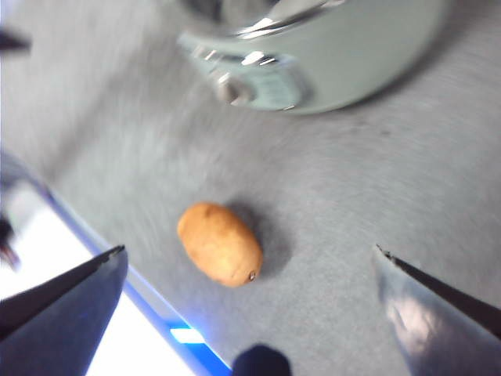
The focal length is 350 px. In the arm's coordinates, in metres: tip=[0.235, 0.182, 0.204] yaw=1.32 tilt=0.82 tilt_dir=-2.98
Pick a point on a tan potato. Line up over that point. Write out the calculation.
Tan potato: pixel (221, 246)
Where the gripper would land: (342, 294)
Error right in the image ~ -0.094 m
Error up in the image ~ 0.038 m
Image right, in the arm's axes = (cos(yaw), sin(yaw)) = (cos(1.32), sin(1.32)) = (0.248, 0.969)
Image up, in the arm's axes = (-sin(yaw), cos(yaw)) = (-0.969, 0.248)
Move = error right * image right + error up * image up = -0.094 * (0.248, 0.969) + 0.038 * (-0.969, 0.248) = (-0.060, -0.082) m
Goal = tip + move = (0.235, 0.182) + (-0.060, -0.082) = (0.175, 0.100) m
Distance to move = sqrt((-0.060)**2 + (-0.082)**2) = 0.102 m
Lined up to begin with (within 0.02 m)? 0.102 >= 0.02, so no
